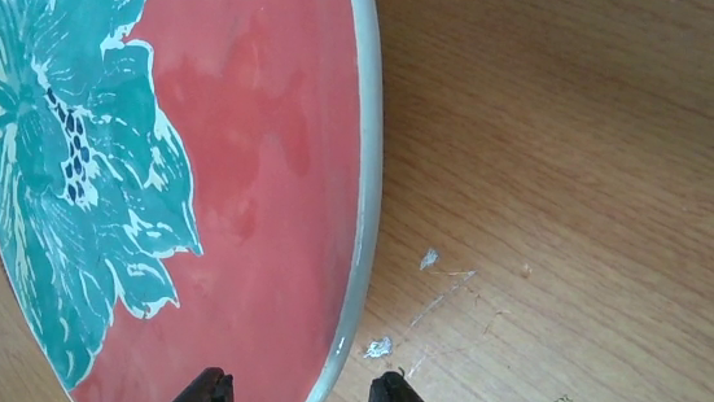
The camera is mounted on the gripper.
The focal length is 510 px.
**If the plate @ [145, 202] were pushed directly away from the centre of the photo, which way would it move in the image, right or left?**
left

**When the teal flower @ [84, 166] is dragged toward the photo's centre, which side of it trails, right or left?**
left

